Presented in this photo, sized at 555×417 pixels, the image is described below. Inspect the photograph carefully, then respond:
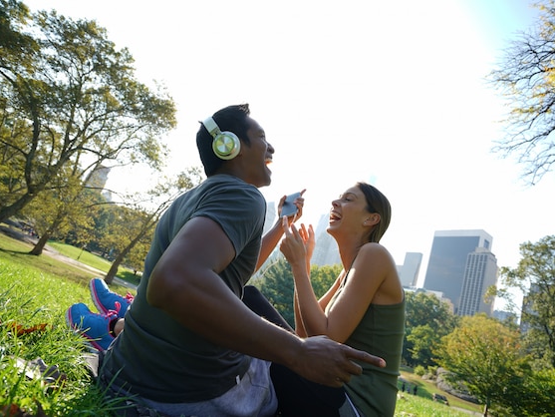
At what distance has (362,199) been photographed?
285 cm

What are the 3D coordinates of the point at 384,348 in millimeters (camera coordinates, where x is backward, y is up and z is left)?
(-2071, -858, -654)

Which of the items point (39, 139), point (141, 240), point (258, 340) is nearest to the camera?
point (258, 340)

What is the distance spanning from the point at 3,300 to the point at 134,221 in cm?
2326

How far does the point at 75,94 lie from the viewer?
17720 mm

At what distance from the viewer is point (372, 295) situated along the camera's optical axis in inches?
83.8

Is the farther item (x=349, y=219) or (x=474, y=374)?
(x=474, y=374)

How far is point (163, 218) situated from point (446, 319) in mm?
74318

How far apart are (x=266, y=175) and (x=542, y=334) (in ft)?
106

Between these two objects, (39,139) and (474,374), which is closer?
(474,374)

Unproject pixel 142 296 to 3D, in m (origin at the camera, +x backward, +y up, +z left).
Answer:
(-1.55, -0.41, 0.62)

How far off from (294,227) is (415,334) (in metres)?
56.2

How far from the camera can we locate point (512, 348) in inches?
901

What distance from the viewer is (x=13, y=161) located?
2229 cm

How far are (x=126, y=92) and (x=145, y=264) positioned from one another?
20309mm

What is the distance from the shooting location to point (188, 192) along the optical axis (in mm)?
1670

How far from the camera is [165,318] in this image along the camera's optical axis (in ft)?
4.61

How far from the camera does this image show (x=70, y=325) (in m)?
2.76

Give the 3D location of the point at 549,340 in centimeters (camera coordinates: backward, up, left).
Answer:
(-2507, -979, -2017)

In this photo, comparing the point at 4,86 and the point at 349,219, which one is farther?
the point at 4,86

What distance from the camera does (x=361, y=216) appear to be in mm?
2825

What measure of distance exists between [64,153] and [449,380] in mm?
24603

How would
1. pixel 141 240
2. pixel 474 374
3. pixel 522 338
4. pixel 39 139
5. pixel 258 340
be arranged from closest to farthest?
pixel 258 340 → pixel 474 374 → pixel 39 139 → pixel 141 240 → pixel 522 338
